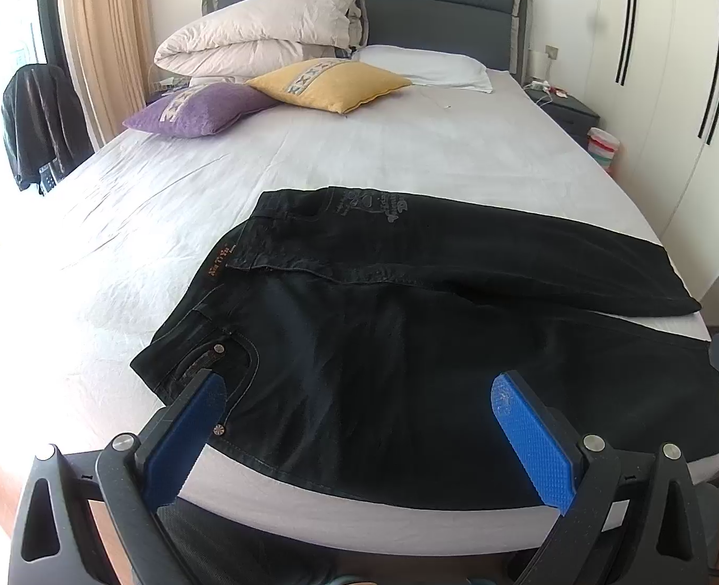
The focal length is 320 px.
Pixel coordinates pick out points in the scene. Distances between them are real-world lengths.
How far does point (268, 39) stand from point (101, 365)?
1.385 metres

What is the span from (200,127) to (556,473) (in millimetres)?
953

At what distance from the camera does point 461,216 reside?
471 millimetres

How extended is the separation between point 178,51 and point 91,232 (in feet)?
3.624

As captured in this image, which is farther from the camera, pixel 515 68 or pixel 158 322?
pixel 515 68

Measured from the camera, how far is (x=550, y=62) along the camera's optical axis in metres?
1.387

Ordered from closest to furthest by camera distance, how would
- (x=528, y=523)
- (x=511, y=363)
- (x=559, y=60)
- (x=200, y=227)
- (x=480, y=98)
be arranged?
1. (x=528, y=523)
2. (x=511, y=363)
3. (x=200, y=227)
4. (x=480, y=98)
5. (x=559, y=60)

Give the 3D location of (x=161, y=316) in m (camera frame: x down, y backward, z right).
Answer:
(0.036, -0.407, -0.286)

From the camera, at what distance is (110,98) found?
4.076ft

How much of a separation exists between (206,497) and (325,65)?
1.118 meters

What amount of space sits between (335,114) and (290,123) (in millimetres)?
142

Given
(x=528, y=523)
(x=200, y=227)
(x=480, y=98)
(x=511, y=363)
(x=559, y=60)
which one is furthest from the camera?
(x=559, y=60)

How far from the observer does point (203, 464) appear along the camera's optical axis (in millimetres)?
270

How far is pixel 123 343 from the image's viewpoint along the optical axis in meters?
0.369

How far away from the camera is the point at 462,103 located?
1004 mm

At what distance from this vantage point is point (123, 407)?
0.308m

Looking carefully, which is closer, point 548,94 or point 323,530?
point 323,530

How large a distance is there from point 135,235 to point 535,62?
7.064ft

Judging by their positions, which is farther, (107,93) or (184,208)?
(107,93)

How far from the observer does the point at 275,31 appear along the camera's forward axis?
1002 millimetres

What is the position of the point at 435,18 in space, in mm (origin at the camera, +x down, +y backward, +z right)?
(-1480, -1265, 419)

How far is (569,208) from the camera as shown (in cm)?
57.9

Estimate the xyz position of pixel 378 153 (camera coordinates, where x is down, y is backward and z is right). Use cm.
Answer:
(-31.7, -69.8, 4.5)
